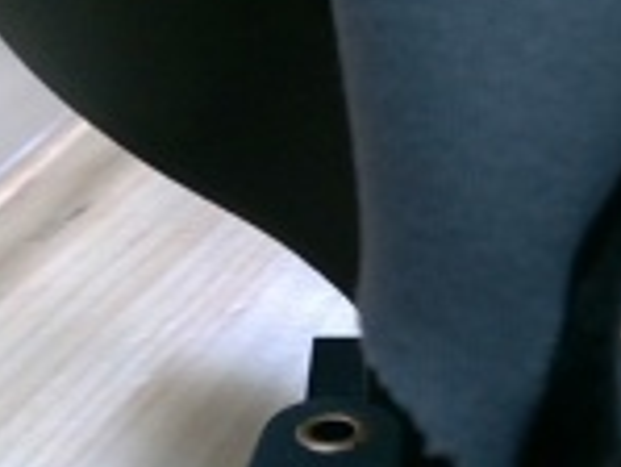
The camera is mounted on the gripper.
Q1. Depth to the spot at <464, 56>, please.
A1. 63 millimeters.

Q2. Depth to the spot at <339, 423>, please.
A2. 78 millimeters.

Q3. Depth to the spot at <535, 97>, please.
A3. 64 millimeters.

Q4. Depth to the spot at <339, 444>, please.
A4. 74 millimeters.

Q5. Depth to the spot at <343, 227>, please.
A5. 99 millimeters.

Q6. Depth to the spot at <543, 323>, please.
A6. 71 millimeters.

